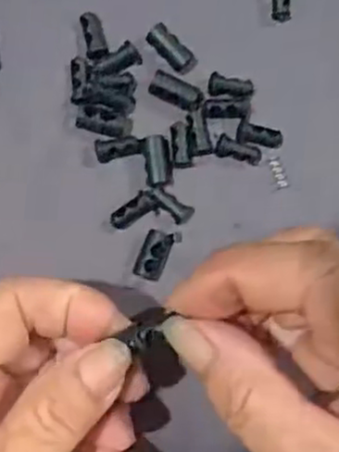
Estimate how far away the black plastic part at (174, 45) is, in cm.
25.6
